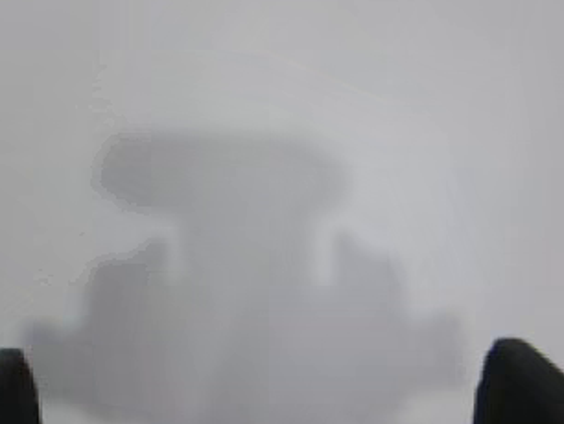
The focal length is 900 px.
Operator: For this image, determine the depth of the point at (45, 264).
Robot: 31.2 cm
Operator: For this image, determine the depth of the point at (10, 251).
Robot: 31.3 cm
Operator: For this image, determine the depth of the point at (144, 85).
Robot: 33.5 cm
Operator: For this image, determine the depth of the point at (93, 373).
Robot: 30.3 cm
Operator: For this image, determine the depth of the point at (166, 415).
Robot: 30.1 cm
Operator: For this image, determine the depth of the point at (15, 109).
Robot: 32.9 cm
